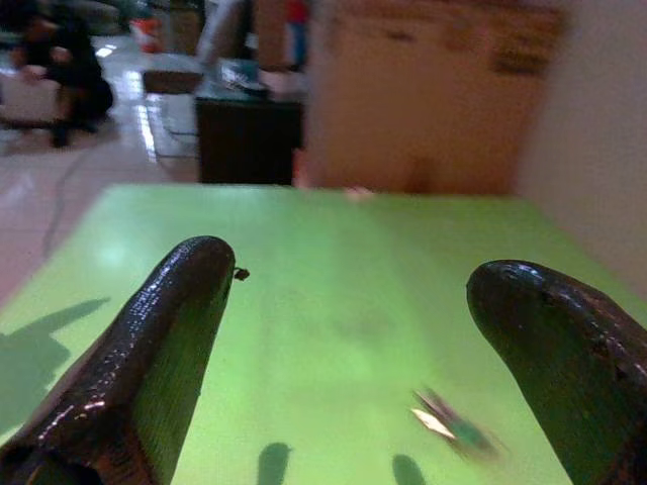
the keys @ 445,421 z distance from camera	0.289 m
the surface at 293,467 depth estimate	0.254 m
nearer the camera, the surface at 404,378 or the surface at 200,263	the surface at 200,263
closer: the surface at 370,416 or the surface at 348,355	the surface at 370,416
camera range to the surface at 463,428	0.286 m
measured depth of the surface at 349,344	0.348 m
